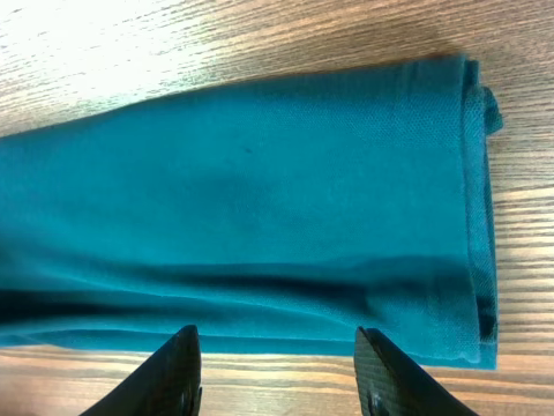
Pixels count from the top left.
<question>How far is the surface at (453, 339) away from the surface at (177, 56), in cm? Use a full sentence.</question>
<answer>The vector from the surface at (453, 339) to the surface at (177, 56) has a length of 19.7 centimeters.</answer>
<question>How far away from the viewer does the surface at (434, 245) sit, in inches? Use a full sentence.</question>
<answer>The surface at (434, 245) sits 6.8 inches from the camera.</answer>
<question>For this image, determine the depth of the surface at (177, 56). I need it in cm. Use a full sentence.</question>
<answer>The z-distance from the camera to the surface at (177, 56) is 18.8 centimeters.</answer>
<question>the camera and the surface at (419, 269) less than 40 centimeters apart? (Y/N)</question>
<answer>Y</answer>
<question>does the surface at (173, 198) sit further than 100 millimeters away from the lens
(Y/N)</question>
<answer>Y</answer>
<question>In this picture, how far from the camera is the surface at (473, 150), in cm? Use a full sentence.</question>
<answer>The z-distance from the camera to the surface at (473, 150) is 14.8 centimeters.</answer>
